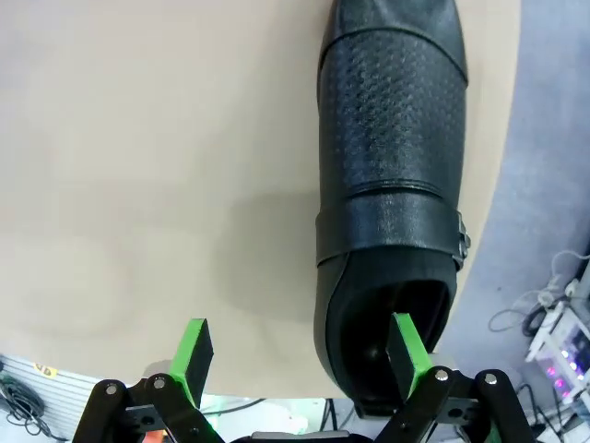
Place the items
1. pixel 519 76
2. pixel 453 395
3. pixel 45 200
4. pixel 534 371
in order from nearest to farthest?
pixel 453 395, pixel 45 200, pixel 519 76, pixel 534 371

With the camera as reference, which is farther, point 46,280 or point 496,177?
point 46,280

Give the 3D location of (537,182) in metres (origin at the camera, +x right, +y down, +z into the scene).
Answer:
(1.083, -0.212, 1.211)

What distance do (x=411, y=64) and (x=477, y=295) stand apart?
1648mm

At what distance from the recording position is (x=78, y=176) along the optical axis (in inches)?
7.99

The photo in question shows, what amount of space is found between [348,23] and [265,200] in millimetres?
121

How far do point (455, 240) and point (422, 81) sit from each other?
0.250 feet

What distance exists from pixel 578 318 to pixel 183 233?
2.27 metres

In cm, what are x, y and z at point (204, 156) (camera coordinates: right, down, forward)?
(-5.7, -4.6, 20.2)

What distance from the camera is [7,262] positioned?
23.6 centimetres

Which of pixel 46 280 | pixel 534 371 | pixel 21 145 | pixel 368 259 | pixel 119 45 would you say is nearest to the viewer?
pixel 368 259

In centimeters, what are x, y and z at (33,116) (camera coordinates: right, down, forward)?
(-18.8, -8.1, 17.8)

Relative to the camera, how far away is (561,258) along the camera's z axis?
55.94 inches

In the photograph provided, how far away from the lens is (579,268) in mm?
1463

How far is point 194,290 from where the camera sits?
0.824 feet

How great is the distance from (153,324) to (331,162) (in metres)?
0.21

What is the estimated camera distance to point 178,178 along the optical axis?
20.8 cm

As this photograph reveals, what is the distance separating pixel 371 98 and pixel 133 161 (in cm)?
15.4

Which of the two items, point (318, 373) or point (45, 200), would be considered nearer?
point (45, 200)

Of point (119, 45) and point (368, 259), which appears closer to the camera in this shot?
point (368, 259)

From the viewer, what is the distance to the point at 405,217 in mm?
133

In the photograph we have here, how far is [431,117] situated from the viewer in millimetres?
143

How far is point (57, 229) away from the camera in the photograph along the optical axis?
222mm
